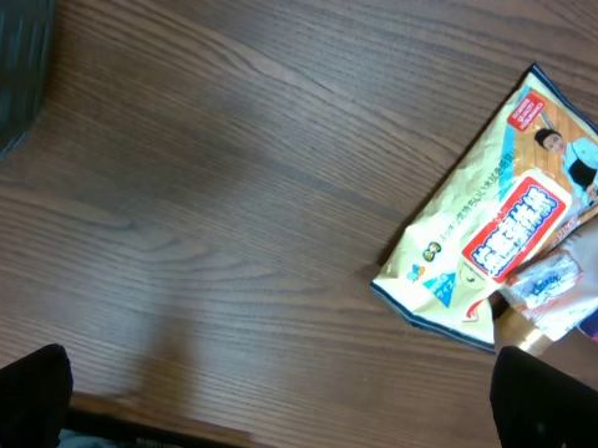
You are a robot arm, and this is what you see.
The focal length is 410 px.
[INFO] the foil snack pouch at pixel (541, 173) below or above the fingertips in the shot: above
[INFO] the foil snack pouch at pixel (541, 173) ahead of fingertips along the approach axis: 24.4 centimeters
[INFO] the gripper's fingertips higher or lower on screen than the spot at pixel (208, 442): higher
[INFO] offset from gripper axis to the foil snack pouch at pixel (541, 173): right 21.7 centimeters; down 3.5 centimeters
